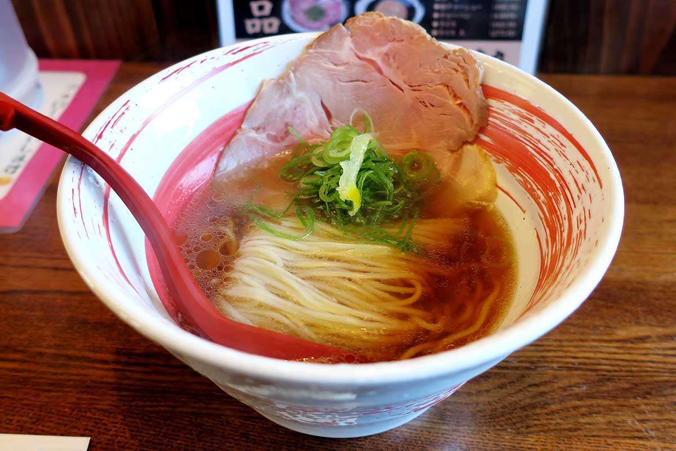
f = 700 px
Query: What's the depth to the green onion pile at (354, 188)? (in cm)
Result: Depth: 30.5 cm.
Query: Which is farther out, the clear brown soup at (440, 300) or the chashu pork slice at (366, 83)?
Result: The chashu pork slice is further away.
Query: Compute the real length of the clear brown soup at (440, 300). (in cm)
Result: Roughly 14.6 cm.
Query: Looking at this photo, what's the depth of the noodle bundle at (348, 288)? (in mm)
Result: 294 mm.
